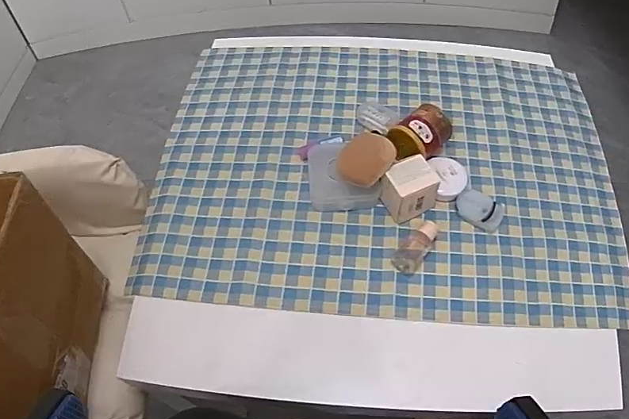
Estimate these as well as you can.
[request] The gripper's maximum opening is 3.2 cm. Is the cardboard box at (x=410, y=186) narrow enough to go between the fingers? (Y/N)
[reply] N
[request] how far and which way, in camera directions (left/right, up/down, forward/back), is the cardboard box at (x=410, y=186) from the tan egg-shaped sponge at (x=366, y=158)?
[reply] 4.6 cm right, 3.4 cm down, 1.6 cm back
